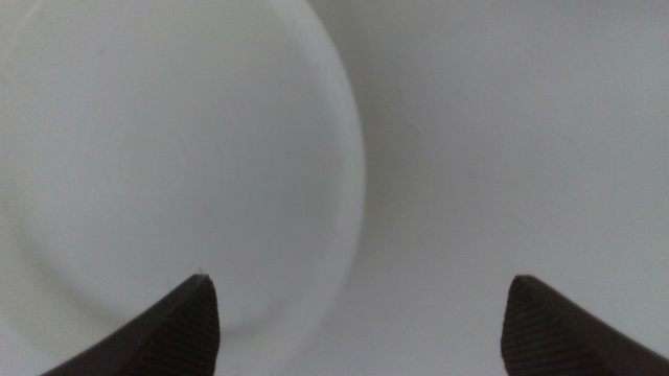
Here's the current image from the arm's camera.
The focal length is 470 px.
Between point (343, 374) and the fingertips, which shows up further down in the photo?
Point (343, 374).

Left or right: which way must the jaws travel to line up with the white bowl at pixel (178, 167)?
Left.

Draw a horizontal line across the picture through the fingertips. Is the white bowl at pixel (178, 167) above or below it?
Above.

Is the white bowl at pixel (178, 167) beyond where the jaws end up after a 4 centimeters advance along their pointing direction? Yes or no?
Yes.

